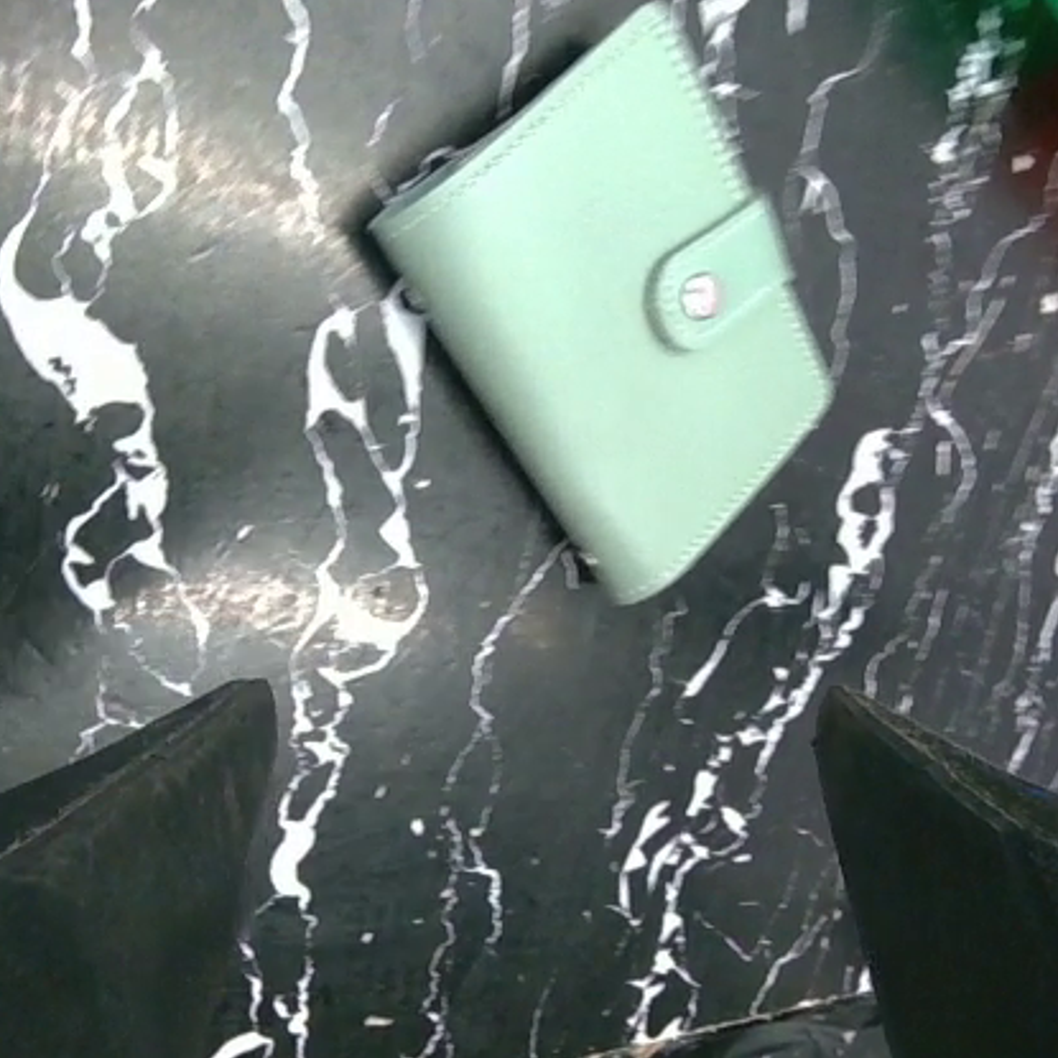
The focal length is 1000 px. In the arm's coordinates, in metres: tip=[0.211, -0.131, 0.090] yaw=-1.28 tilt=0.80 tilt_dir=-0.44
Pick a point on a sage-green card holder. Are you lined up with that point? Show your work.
Sage-green card holder: at (592, 263)
Going straight down, the gripper lands at: (334, 582)
Error right in the image ≈ 0.051 m
Error up in the image ≈ 0.064 m
Image right, in the arm's axes = (cos(yaw), sin(yaw)) = (cos(-1.28), sin(-1.28)) = (0.287, -0.958)
Image up, in the arm's axes = (-sin(yaw), cos(yaw)) = (0.958, 0.287)
Move = error right × image right + error up × image up = 0.051 × (0.287, -0.958) + 0.064 × (0.958, 0.287) = (0.076, -0.030) m
Goal = tip + move = (0.211, -0.131) + (0.076, -0.030) = (0.287, -0.161) m
Distance to move = √(0.076² + (-0.030)²) = 0.082 m
Lined up (within 0.02 m)? 0.082 ≥ 0.02, so no
